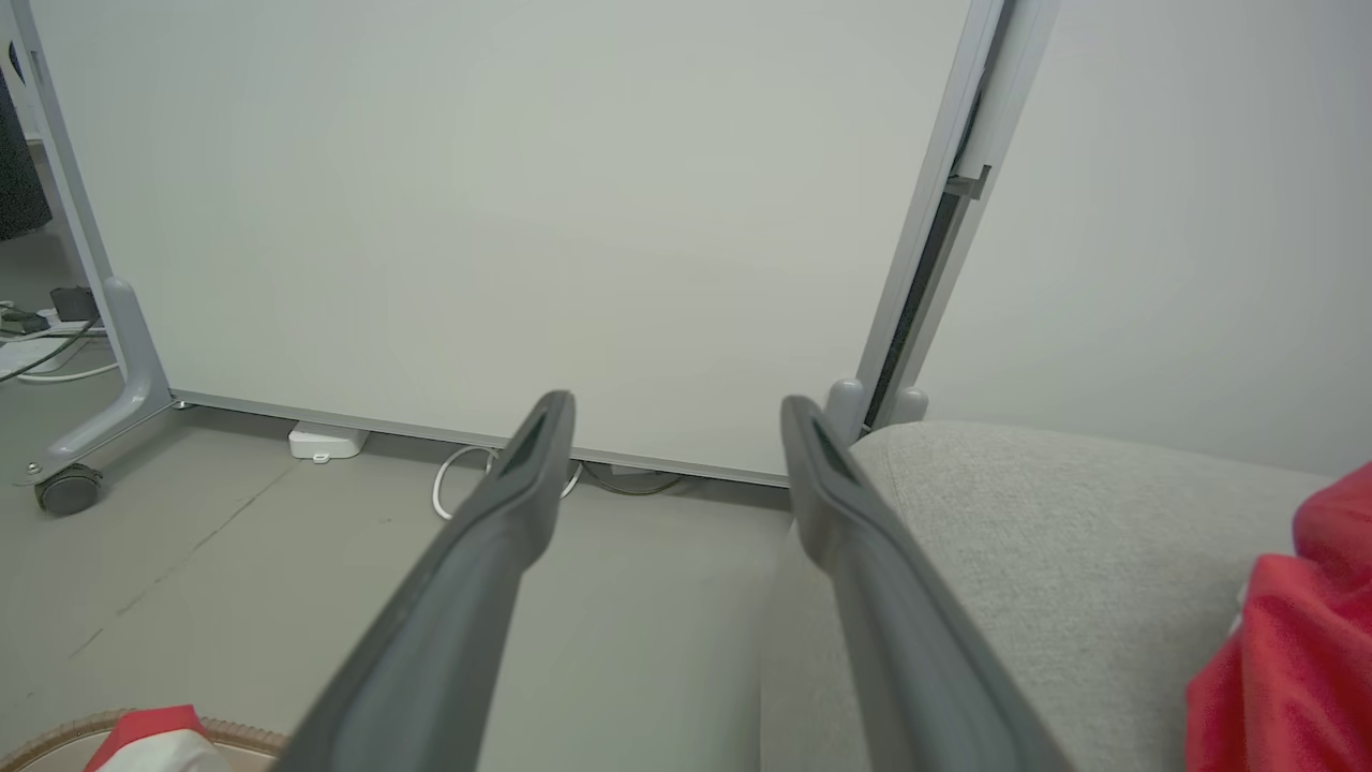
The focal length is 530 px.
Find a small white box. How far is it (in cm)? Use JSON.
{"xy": [322, 441], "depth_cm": 75.4}
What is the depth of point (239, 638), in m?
0.51
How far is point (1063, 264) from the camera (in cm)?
55.9
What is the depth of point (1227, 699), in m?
0.15
